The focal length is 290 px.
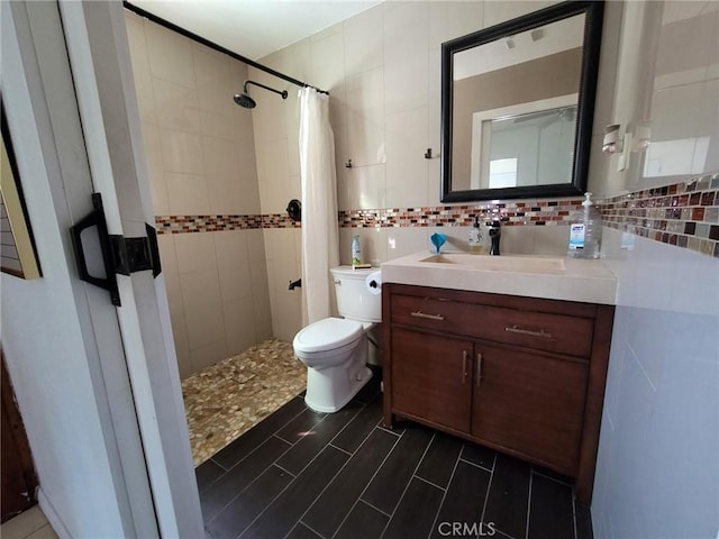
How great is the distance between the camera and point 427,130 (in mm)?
1641

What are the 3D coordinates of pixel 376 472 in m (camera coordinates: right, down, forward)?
(0.07, 0.85, 1.23)

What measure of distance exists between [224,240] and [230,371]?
951 mm

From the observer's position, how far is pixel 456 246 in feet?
5.45

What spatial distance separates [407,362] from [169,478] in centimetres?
99

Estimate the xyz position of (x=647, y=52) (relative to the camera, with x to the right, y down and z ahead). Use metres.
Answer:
(0.84, -0.64, 0.86)

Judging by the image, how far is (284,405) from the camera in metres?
1.70

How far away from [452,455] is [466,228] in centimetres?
111

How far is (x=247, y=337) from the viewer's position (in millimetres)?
2408

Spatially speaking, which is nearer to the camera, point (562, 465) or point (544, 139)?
point (562, 465)

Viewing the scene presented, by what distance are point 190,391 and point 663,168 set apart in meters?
2.33

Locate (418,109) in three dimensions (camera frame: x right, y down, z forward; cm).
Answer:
(33, -90, 165)

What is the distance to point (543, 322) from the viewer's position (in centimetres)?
104

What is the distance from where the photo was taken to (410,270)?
125 cm

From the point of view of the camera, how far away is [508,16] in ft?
4.48

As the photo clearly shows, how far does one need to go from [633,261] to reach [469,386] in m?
0.73

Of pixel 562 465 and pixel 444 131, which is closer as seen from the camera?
pixel 562 465

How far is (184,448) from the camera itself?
571mm

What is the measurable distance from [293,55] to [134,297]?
2.18 meters

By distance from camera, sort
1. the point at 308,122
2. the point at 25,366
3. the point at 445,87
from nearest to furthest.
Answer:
the point at 25,366, the point at 445,87, the point at 308,122

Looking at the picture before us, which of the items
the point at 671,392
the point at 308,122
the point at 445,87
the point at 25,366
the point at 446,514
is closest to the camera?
the point at 671,392

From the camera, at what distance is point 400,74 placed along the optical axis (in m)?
1.67
